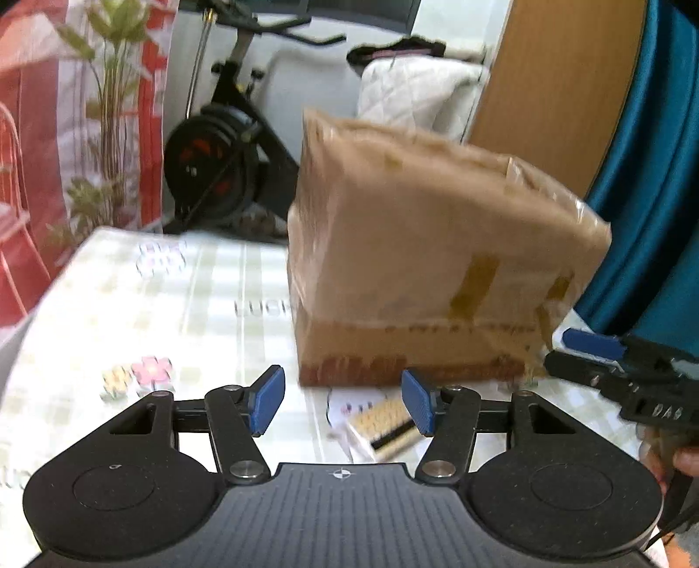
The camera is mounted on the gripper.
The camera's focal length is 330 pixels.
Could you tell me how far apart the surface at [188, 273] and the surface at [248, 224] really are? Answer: ~41.0 inches
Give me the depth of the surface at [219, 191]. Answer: ~47.0 inches
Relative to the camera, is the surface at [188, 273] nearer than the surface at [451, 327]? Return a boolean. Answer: False
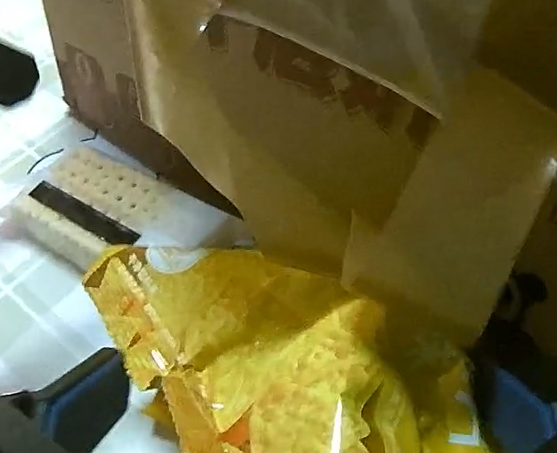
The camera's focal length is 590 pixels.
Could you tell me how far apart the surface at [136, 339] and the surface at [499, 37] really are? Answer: ~4.4 inches
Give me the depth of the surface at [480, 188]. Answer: ~4.9 inches
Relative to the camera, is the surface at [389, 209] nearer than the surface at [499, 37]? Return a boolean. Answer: False
